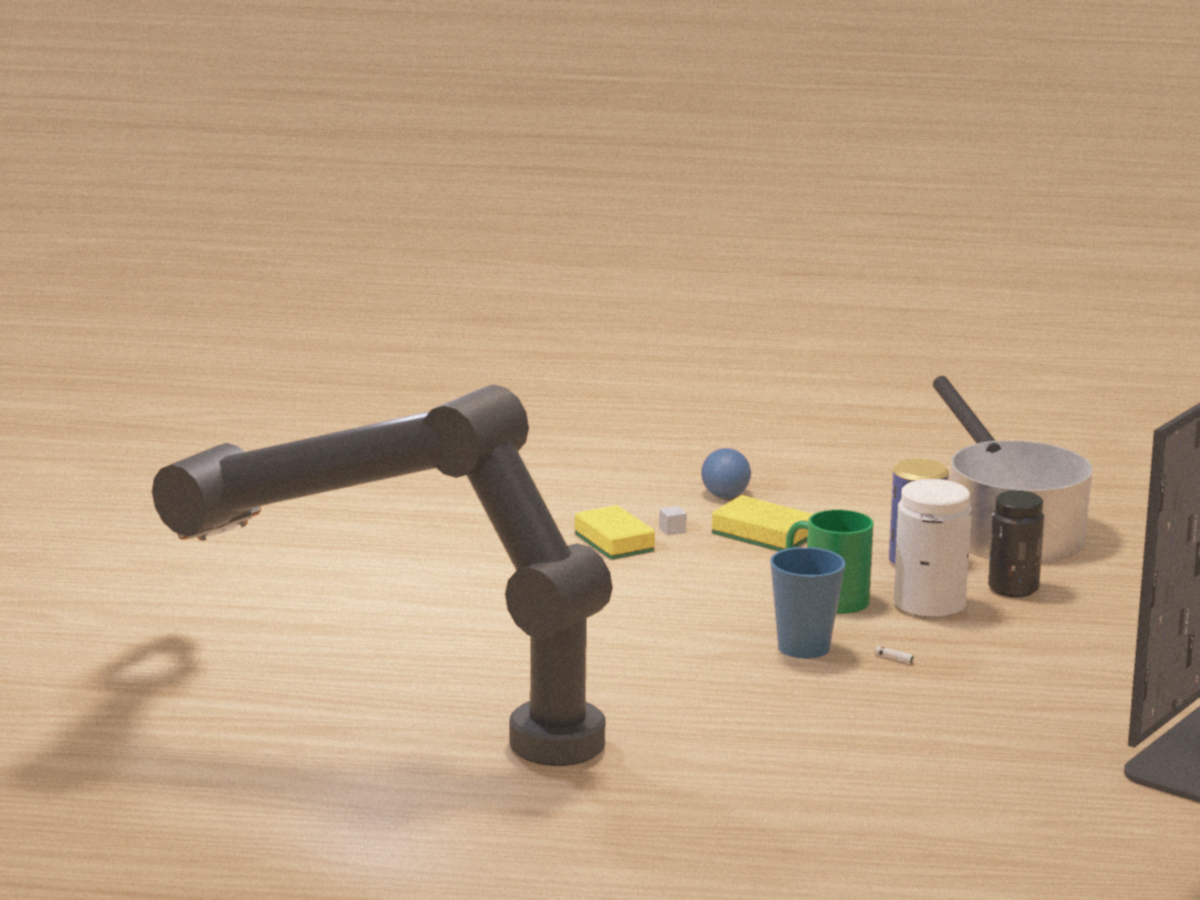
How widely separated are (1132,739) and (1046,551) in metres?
0.751

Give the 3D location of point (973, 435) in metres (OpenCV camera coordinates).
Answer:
(0.464, -0.018, 3.832)

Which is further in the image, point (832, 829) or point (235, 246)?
point (235, 246)

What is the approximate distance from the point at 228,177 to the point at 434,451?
2.195m

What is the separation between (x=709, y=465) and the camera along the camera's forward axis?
12.610 ft

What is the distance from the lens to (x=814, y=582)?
337.5 cm

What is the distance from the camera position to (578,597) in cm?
310.8

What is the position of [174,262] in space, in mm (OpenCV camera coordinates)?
(-657, -290, 4767)

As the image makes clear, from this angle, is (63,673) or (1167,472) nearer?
(1167,472)

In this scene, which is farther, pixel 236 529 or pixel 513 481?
pixel 236 529

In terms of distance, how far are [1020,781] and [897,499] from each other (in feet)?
1.870

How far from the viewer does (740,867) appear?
9.725 ft

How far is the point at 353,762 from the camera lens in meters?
3.163

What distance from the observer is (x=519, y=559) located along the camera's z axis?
3.123 m

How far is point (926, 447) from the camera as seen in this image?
4051mm

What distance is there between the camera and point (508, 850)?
9.808 feet

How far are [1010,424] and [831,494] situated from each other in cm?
37.2
